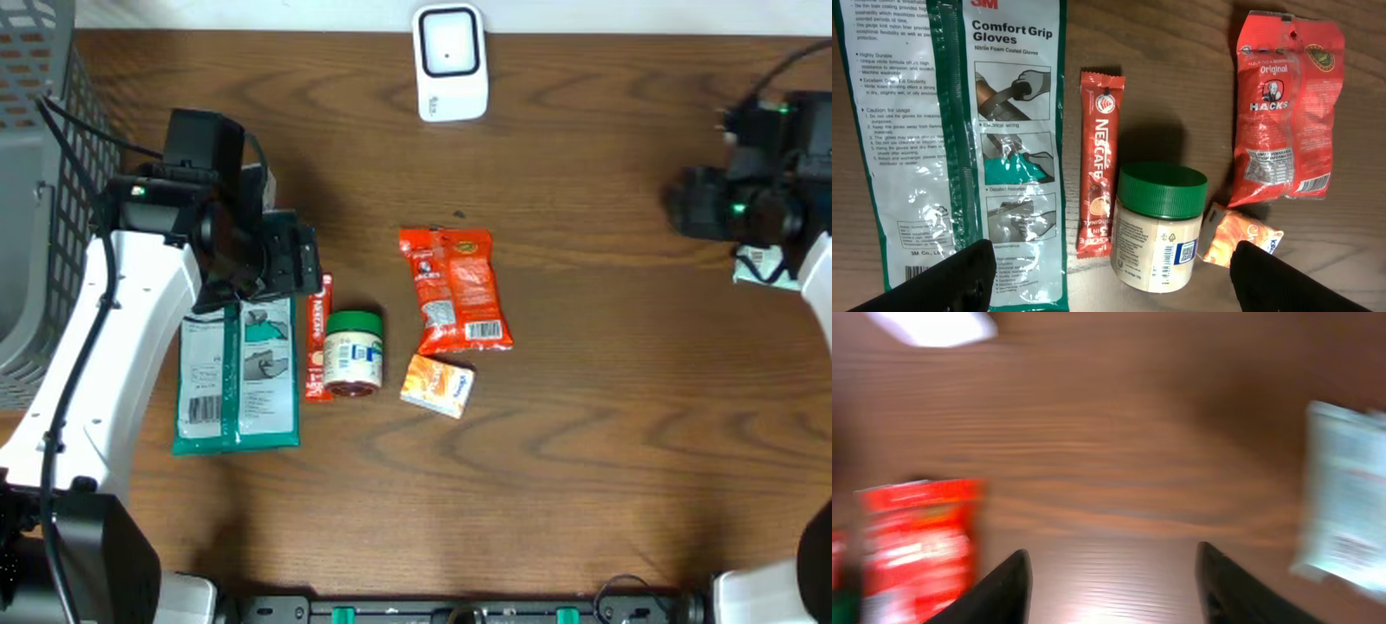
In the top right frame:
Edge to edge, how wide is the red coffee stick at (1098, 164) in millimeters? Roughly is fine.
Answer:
27
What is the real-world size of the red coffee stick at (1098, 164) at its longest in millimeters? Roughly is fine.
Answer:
157
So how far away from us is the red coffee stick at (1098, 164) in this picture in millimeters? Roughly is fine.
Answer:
222
